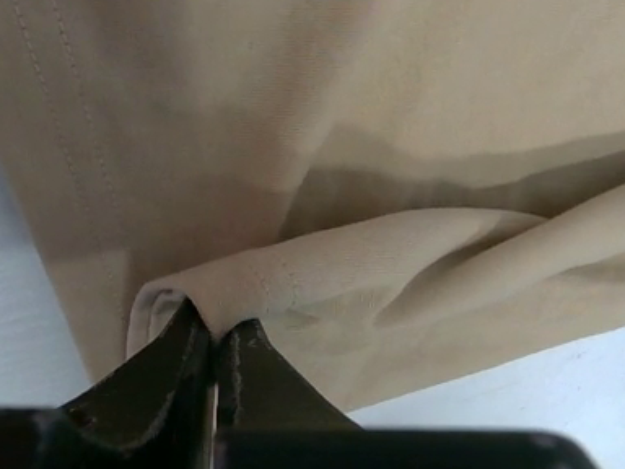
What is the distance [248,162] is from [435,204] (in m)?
0.067

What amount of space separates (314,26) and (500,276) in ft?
0.324

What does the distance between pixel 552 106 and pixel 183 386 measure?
0.157 m

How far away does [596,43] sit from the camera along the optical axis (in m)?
0.193

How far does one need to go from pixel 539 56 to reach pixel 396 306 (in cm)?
8.2

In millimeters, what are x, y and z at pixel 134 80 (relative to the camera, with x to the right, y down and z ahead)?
(-39, -34, 137)

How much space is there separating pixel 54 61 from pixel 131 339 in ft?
0.258

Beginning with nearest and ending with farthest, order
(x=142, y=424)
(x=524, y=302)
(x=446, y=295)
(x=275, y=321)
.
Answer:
(x=142, y=424) → (x=275, y=321) → (x=446, y=295) → (x=524, y=302)

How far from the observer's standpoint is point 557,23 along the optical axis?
0.182 m

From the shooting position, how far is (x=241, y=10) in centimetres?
13.9

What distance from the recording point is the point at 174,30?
0.135 metres

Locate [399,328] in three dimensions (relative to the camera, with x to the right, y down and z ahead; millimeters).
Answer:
(26, 28, 198)

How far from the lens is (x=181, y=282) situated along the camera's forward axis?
0.143m

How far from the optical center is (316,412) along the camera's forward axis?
0.080 meters

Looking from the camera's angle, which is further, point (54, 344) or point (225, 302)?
point (54, 344)

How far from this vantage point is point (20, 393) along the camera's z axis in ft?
0.559

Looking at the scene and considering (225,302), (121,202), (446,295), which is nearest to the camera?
(225,302)

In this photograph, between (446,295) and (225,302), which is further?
(446,295)

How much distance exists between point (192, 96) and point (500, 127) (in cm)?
9.7

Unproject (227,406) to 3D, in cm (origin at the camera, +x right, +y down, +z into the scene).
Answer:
(-1.1, 2.3, 8.5)

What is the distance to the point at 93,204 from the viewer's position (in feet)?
0.488

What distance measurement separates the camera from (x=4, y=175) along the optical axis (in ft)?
0.444

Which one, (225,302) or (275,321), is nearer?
(225,302)
